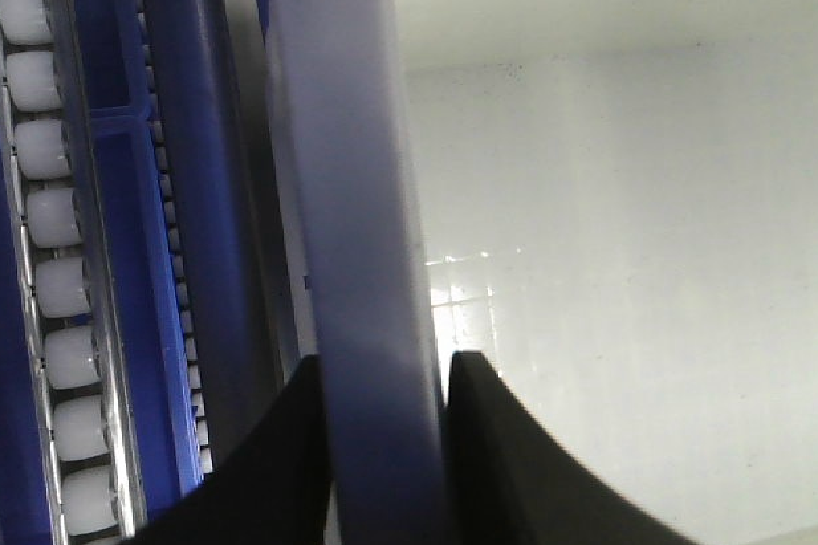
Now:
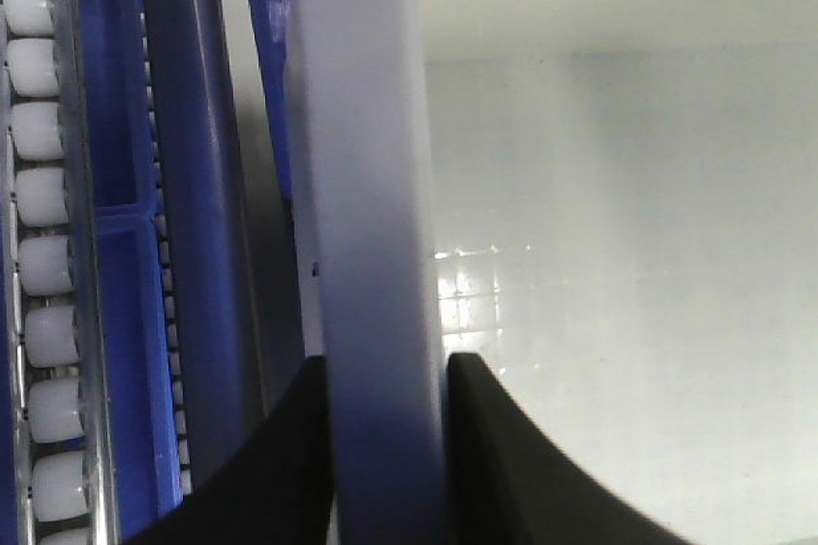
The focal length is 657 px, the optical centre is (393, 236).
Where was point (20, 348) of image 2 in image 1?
[23, 229]
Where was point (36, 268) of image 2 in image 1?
[33, 152]
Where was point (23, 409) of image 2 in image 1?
[30, 287]
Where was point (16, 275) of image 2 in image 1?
[14, 159]
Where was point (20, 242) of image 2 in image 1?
[15, 126]
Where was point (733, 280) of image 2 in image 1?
[720, 159]
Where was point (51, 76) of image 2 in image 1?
out of view
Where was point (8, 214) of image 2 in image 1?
[1, 100]
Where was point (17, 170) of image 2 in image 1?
[7, 54]
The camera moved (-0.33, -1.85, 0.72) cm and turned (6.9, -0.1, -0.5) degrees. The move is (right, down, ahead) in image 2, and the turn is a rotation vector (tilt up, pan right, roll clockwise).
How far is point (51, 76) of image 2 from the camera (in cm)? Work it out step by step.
Same point in image 1: out of view, so can't triangulate
Depth ~ 34.4 cm
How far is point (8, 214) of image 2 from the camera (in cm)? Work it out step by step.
Same point in image 1: (1, 100)
Lens distortion: small
With the camera's turn undone = (1, 100) rotated by (-6.9, 0.1, 0.5) degrees = (10, 178)
Parallax in y = 178 - 214 = -36 px
Pixels from centre = 178 - 236 = -58 px
Depth = (focal length * move down - pixels from centre * move ahead) / parallax = (657 * (-1.85) - (-58) * 0.72) / (-36) = (-1215.45 - (-41.76)) / (-36) = -1173.69 / (-36) = 32.6 cm
